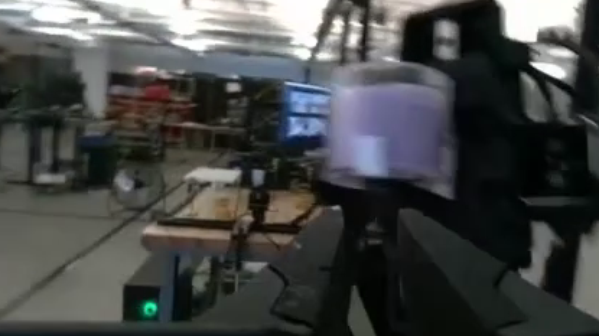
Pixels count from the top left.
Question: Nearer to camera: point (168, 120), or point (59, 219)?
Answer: point (59, 219)

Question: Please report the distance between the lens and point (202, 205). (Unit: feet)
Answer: about 7.4 ft

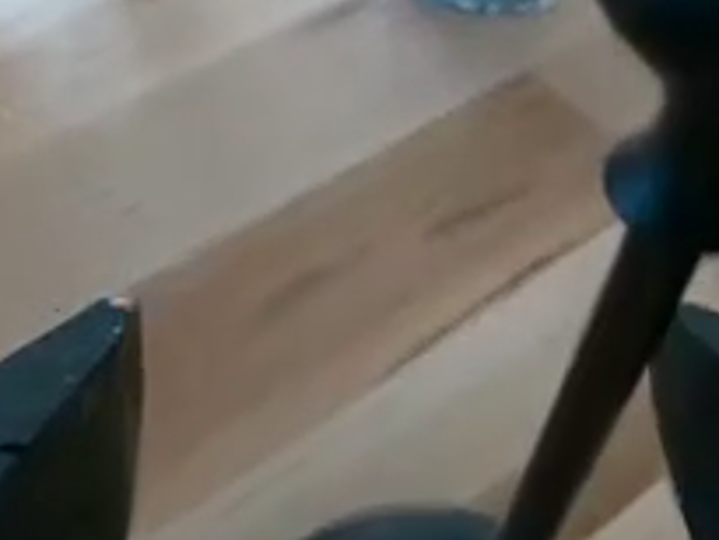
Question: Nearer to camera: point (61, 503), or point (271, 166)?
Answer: point (61, 503)

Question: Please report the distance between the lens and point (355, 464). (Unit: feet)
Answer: about 0.7 ft

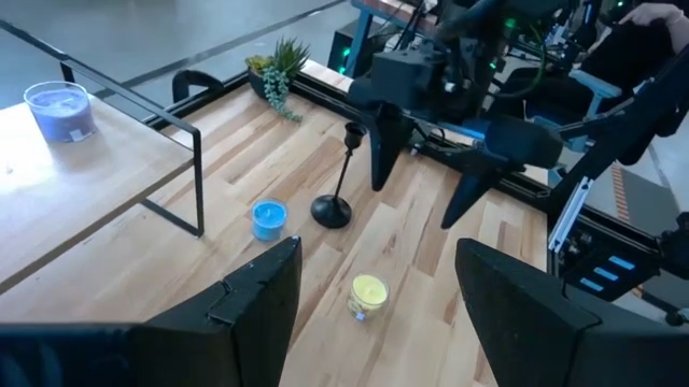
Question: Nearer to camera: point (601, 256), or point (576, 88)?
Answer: point (601, 256)

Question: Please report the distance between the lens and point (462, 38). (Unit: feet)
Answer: about 0.9 ft

